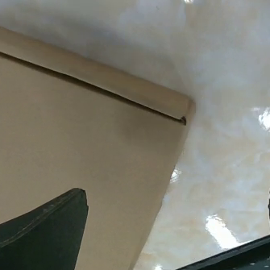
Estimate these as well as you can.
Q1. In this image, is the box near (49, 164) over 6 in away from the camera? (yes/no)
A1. Yes.

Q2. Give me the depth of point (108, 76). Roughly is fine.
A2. 18 cm.

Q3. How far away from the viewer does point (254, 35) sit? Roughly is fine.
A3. 17 cm.

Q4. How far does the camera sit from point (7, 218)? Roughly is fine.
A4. 23 cm.

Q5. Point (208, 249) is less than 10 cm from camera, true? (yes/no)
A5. No.

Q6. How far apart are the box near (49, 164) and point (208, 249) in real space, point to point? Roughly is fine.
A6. 14 cm.

